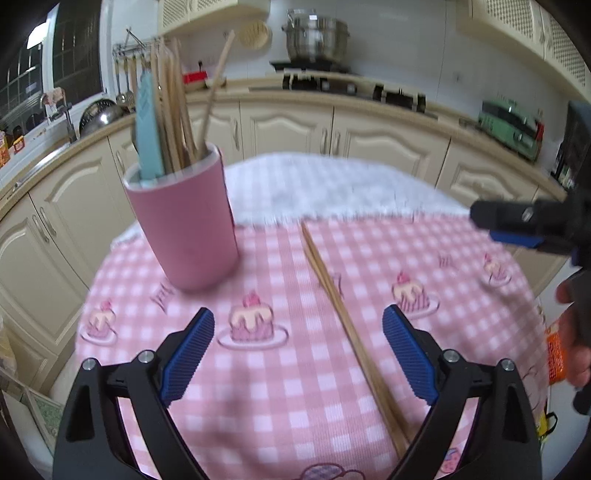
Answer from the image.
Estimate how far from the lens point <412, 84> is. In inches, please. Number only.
33.9
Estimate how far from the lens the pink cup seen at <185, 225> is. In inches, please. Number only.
5.8
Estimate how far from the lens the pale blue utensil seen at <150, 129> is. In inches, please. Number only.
5.3
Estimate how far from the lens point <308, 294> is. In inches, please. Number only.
7.7
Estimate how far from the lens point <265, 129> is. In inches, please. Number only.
32.5
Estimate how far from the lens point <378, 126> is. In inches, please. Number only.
25.2
